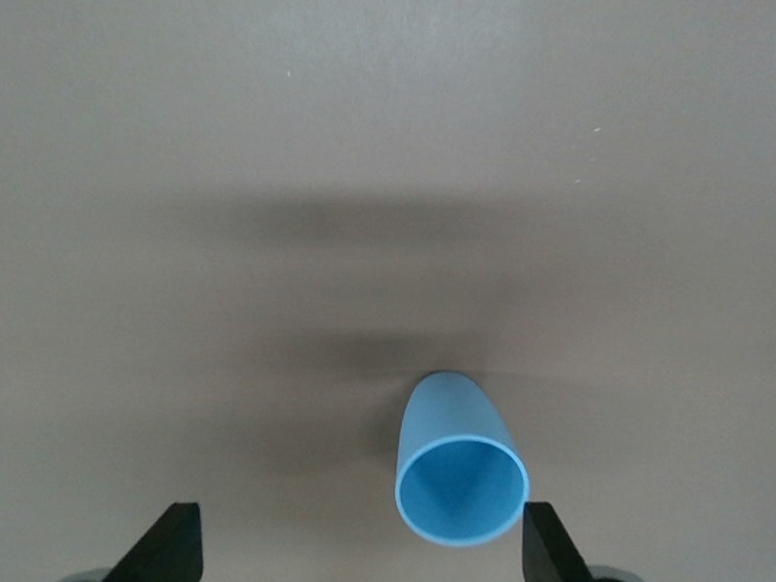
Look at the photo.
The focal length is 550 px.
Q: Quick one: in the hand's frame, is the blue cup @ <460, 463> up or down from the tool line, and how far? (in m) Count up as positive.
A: -0.070
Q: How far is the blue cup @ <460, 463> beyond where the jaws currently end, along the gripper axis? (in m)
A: 0.226
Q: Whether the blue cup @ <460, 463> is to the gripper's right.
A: yep
